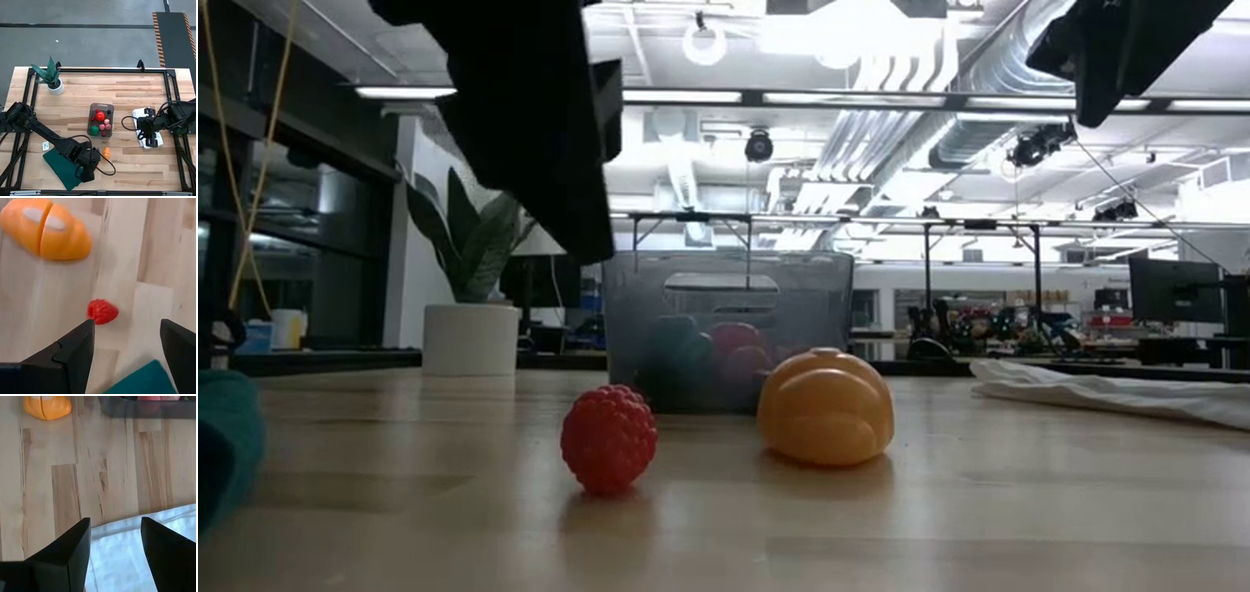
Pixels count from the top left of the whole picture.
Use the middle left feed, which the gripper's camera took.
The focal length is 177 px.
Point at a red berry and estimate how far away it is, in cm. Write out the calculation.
Location: (102, 312)
Edges: (90, 301), (111, 320)
Apparent size = √((111 − 90)² + (320 − 301)²) = 28 px
Actual size ≈ 2.5 cm
Distance = focal length × actual size ÷ apparent size = 177 × 2.5 ÷ 28 = 15.8 cm
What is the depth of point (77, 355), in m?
0.069
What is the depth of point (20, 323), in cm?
15.1
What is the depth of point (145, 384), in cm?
16.1
